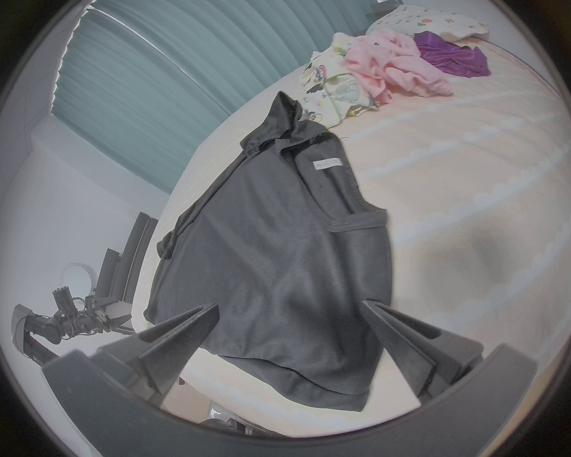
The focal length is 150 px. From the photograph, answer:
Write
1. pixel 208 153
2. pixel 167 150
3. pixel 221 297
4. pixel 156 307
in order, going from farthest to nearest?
1. pixel 167 150
2. pixel 208 153
3. pixel 156 307
4. pixel 221 297

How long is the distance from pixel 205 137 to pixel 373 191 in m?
1.904

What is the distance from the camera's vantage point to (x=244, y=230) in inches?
8.75

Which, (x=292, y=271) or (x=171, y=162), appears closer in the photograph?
(x=292, y=271)

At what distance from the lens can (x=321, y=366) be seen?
93mm

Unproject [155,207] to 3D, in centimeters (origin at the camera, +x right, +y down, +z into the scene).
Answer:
(-190.4, -32.3, 184.7)

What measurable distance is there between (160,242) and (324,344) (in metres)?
0.533

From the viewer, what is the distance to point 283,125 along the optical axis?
25.1cm

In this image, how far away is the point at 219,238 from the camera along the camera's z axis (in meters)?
0.253

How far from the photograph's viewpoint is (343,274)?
118 mm

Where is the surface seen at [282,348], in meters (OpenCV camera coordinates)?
(-0.002, 0.106, 0.117)

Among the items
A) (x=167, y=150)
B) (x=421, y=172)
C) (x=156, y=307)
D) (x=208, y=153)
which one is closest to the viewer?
(x=421, y=172)

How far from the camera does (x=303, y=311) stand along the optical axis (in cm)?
12.4

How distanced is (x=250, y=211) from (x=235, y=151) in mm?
307

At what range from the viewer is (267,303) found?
0.148m

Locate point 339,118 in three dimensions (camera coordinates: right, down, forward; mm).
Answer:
(89, -179, 209)

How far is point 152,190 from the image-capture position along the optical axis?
183.2cm

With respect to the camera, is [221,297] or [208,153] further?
[208,153]

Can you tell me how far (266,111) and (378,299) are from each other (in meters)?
0.622

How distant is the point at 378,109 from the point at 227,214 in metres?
0.311

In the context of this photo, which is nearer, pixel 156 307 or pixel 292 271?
pixel 292 271

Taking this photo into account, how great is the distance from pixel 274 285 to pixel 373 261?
0.098 metres

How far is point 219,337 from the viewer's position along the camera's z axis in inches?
6.44
